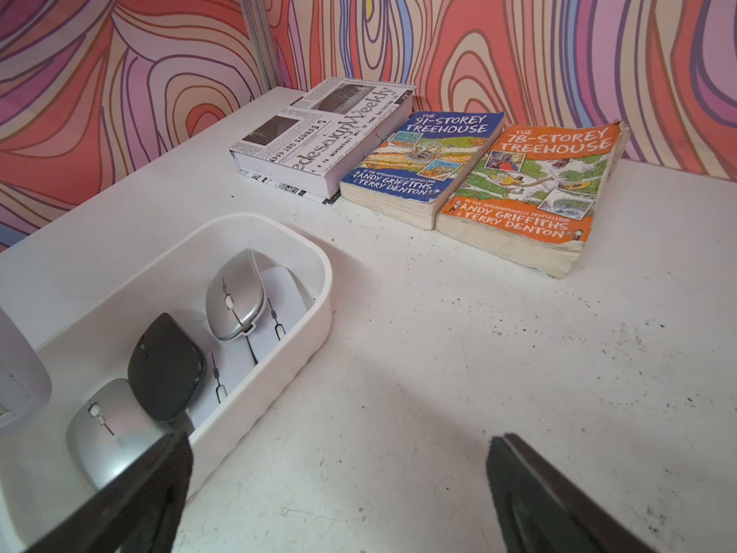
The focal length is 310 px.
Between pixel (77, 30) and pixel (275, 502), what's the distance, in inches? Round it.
Around 26 inches.
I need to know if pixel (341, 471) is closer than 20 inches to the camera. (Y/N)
Y
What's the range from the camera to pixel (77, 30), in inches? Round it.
17 inches or so.
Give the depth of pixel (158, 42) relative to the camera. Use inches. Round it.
21 inches or so.
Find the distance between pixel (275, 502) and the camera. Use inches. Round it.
Maybe 8 inches.
